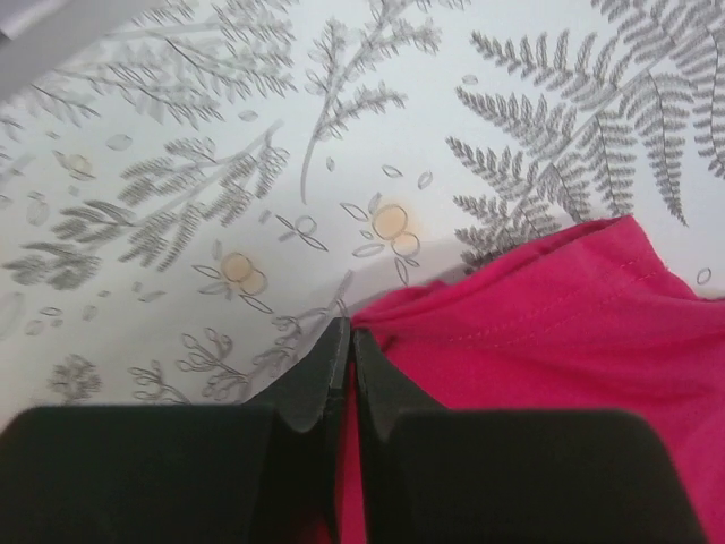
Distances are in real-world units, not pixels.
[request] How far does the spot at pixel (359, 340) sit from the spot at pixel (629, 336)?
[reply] 95mm.
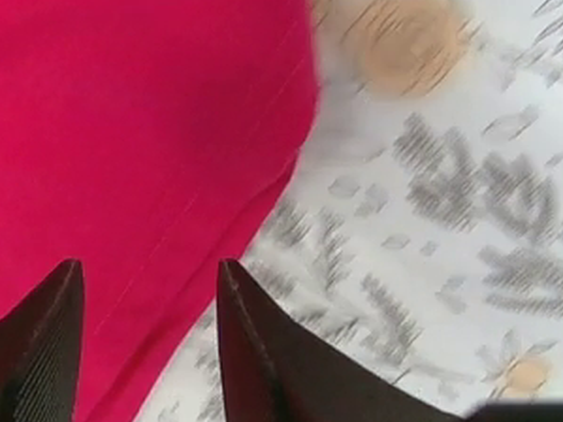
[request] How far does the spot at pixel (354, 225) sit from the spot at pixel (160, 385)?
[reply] 79mm.
